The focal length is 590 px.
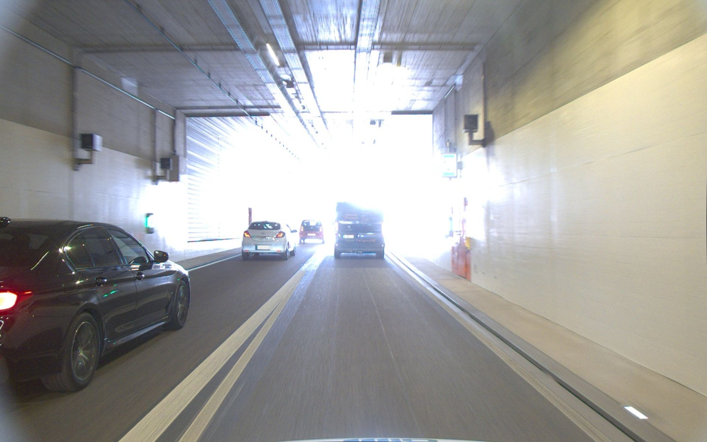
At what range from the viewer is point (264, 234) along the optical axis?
68.6ft

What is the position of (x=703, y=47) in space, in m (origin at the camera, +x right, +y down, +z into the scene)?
(3.03, -1.42, 5.22)

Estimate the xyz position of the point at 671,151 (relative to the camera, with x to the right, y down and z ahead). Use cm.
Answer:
(301, -61, 572)

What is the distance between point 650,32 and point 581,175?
2.23 meters

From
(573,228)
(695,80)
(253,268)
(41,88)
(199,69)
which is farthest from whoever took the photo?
(253,268)

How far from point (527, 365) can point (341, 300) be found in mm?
5352

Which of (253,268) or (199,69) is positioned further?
(253,268)

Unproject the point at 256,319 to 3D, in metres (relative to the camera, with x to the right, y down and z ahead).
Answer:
(-1.58, 1.49, 9.11)

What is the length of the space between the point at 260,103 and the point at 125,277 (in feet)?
44.4

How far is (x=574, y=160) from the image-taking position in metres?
8.13

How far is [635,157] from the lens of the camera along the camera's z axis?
21.1 feet

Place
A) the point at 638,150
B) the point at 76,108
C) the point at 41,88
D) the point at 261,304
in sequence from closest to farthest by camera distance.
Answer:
the point at 638,150, the point at 261,304, the point at 41,88, the point at 76,108

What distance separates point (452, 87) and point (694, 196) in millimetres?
12186

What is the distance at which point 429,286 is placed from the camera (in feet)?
44.4

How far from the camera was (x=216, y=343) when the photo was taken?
739 cm

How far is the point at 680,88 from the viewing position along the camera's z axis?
5.56 metres

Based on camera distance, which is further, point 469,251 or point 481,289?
point 469,251

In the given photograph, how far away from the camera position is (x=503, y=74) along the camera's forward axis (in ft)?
37.8

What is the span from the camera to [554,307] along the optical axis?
29.7 ft

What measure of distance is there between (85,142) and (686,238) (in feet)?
37.2

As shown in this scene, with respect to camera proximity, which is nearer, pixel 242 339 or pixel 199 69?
pixel 242 339

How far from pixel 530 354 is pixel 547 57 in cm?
454

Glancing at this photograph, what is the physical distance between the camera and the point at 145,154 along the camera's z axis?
55.5 ft
